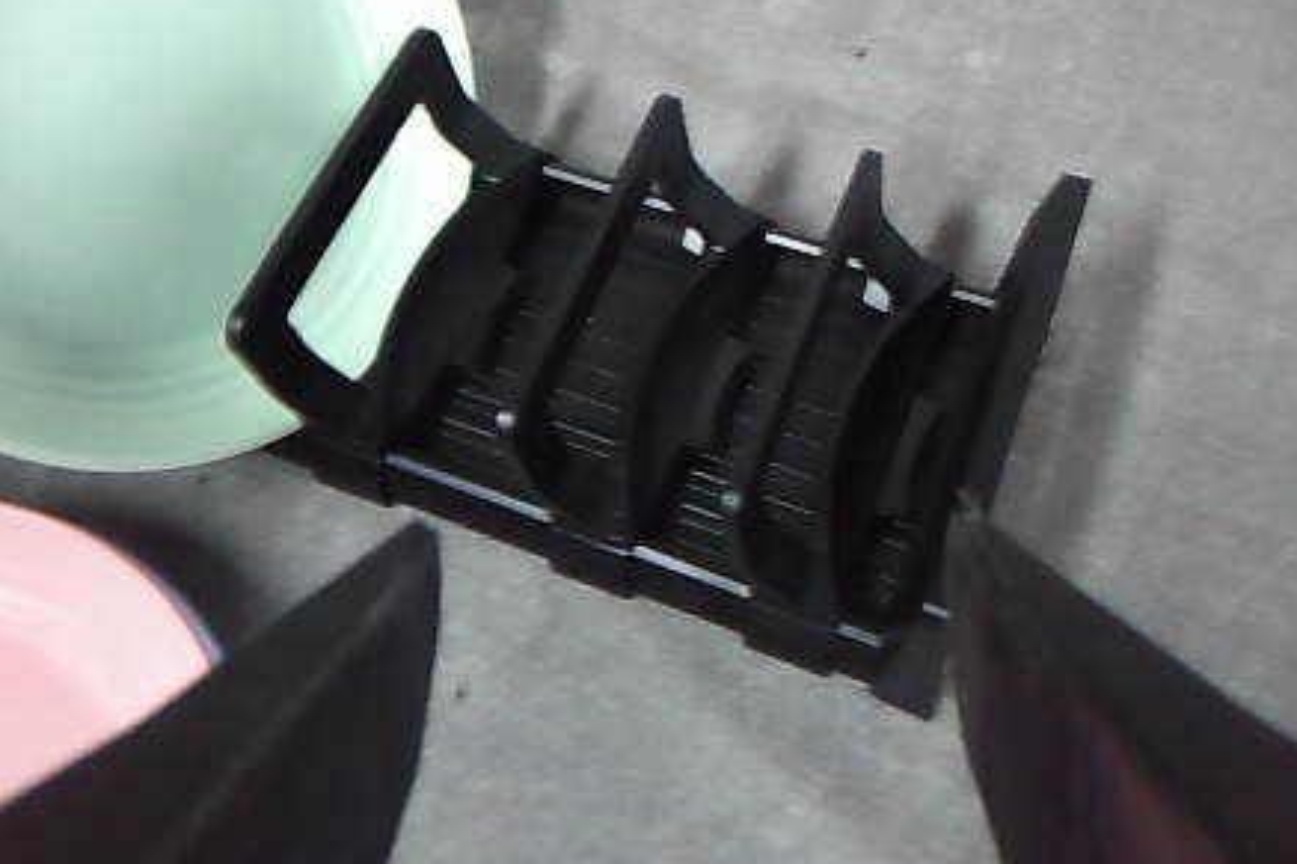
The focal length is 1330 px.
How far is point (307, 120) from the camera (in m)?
0.400
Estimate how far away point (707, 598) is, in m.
0.346
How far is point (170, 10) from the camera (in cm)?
37.4
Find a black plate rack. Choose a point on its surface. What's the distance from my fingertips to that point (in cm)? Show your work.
Where the fingertips would meet: pixel (696, 563), depth ≈ 12.3 cm
Black plate rack: pixel (592, 440), depth ≈ 36.6 cm
Ahead = object depth − fingertip depth = 36.6 − 12.3 = 24.3 cm
Right of the fingertips ≈ -2.7 cm
Down from the fingertips ≈ 2.5 cm
Straight-line distance = √(ahead² + right² + down²) = √(24.3² + (-2.7)² + 2.5²) = 24.6 cm
